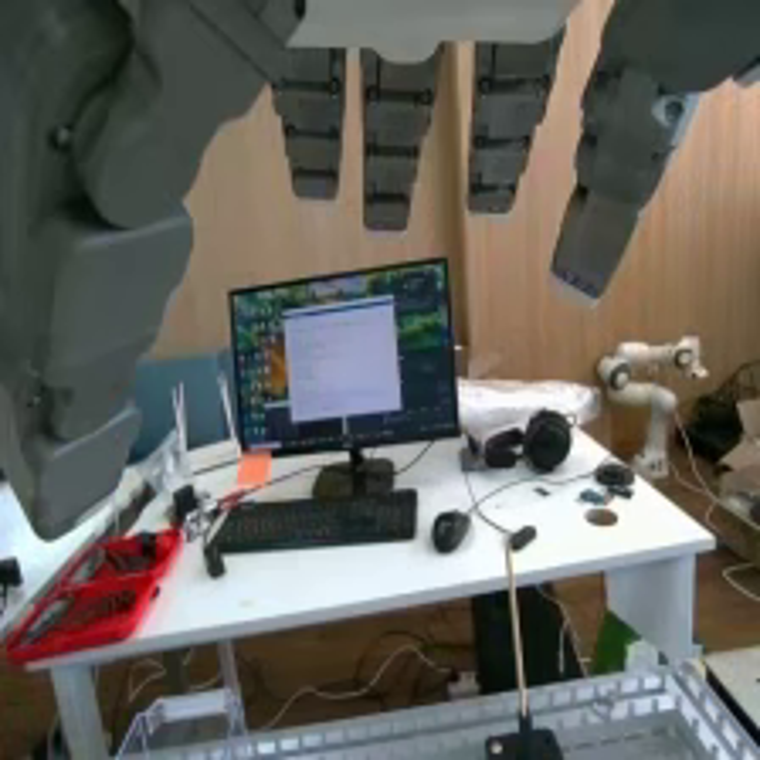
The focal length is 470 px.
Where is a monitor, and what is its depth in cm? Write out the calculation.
Location: (344, 364)
Opposite edges: (239, 390), (452, 370)
Span in the image = sqrt((452 - 239)**2 + (390 - 370)**2) = 214 px
Real span ~ 52.5 cm
Distance from the camera = focal length * real span / span in the image = 470 * 52.5 / 214 = 115.3 cm
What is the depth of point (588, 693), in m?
0.492
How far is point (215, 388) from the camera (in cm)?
248.0
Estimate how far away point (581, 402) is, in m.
1.223
